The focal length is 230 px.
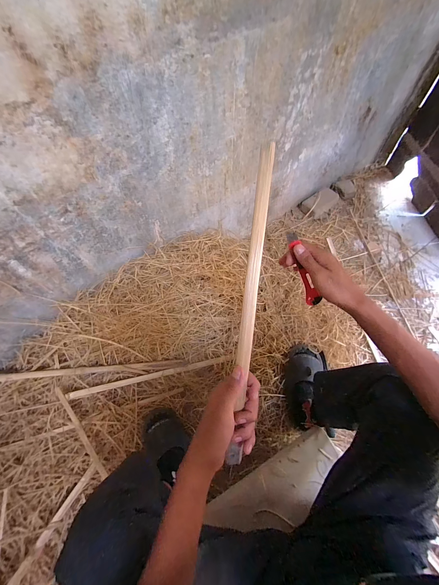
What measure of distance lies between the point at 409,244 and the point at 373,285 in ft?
1.05

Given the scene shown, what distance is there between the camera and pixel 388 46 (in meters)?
0.85

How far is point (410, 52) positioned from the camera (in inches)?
36.55

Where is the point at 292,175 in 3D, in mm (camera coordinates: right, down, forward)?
(343, -549, 1093)

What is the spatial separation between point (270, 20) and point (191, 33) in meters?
0.22

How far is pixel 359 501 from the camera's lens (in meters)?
0.43

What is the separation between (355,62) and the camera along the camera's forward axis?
82.6cm

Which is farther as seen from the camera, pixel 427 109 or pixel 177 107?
pixel 427 109

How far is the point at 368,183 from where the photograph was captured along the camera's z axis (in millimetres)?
1393

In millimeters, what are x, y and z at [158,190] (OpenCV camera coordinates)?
(-194, -324, 746)

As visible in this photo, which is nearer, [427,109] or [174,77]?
[174,77]

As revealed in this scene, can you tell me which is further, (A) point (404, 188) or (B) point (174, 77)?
(A) point (404, 188)

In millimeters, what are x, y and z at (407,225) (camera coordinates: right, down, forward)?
(979, -350, 1221)

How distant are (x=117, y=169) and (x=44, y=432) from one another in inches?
33.29

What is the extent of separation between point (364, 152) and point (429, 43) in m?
0.42

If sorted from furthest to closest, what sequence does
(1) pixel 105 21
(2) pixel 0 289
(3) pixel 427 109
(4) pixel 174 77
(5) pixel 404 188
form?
(5) pixel 404 188 > (3) pixel 427 109 > (2) pixel 0 289 > (4) pixel 174 77 > (1) pixel 105 21

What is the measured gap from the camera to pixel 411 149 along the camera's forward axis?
4.162 ft

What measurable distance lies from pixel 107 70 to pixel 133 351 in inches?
30.18

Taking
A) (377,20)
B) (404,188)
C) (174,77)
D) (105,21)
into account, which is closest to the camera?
(105,21)

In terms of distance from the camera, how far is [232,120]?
0.72 m

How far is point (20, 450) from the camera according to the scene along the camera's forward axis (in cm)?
73.0

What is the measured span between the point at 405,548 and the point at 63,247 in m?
0.99

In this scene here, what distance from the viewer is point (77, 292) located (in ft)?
2.71
